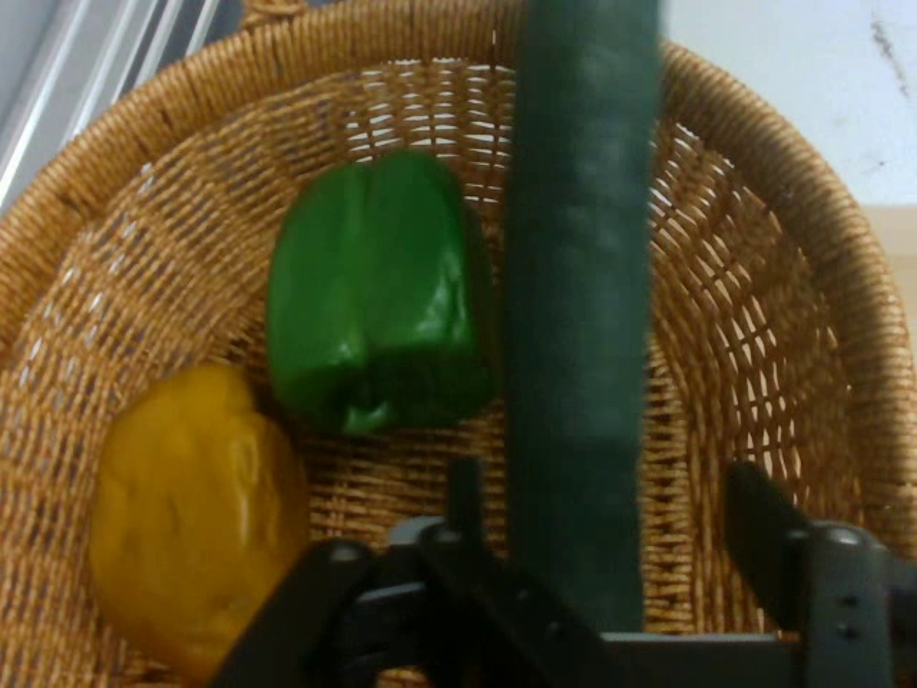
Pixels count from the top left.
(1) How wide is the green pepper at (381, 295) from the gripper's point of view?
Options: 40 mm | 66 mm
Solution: 66 mm
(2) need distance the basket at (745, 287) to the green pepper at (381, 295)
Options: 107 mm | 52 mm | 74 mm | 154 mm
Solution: 107 mm
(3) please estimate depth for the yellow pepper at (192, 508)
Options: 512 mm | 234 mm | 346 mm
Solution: 234 mm
